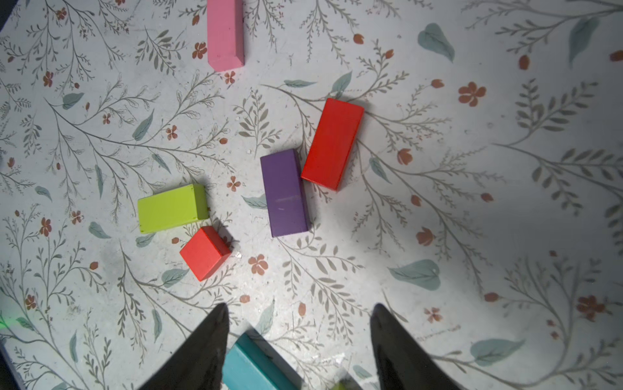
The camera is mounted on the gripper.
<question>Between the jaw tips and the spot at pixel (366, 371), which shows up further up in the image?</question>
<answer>The jaw tips.</answer>
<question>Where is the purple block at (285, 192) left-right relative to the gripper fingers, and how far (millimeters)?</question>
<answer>Left: 14 millimeters.</answer>
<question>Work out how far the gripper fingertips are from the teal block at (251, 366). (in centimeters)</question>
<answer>~10.4 centimeters.</answer>
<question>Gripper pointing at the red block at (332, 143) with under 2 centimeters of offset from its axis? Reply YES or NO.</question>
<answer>NO.</answer>
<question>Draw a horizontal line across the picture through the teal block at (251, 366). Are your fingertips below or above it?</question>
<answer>Above.</answer>
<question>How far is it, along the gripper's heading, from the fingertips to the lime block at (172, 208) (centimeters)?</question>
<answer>~9.8 centimeters.</answer>
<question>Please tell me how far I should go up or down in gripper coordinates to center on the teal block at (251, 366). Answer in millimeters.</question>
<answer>Down: 93 millimeters.</answer>
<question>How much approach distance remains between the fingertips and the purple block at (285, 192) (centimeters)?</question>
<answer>~8.6 centimeters.</answer>
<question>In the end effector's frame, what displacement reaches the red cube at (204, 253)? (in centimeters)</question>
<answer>Left: 8.0 centimeters, down: 3.4 centimeters, forward: 7.5 centimeters.</answer>
